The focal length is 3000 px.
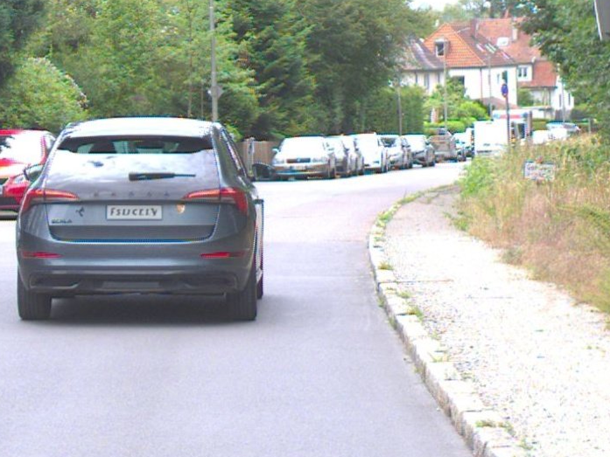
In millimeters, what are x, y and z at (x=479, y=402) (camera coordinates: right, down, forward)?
(845, 837, 14643)

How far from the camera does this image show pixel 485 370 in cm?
1643

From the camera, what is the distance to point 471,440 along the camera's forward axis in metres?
14.0

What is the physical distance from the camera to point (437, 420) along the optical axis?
14.8m

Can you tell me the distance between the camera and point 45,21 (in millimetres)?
59383

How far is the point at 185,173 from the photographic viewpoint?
20.6 metres

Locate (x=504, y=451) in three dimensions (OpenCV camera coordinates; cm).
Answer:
(83, 92, 1257)

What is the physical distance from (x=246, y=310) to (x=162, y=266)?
76cm

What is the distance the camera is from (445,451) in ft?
44.3

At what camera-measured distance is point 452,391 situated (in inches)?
638

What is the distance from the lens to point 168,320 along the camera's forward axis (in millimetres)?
22089

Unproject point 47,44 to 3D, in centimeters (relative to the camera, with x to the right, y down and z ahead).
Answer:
(-518, -370, 6024)

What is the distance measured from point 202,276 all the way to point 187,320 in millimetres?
1667

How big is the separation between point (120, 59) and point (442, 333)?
55753mm

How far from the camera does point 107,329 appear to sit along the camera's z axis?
69.0 feet
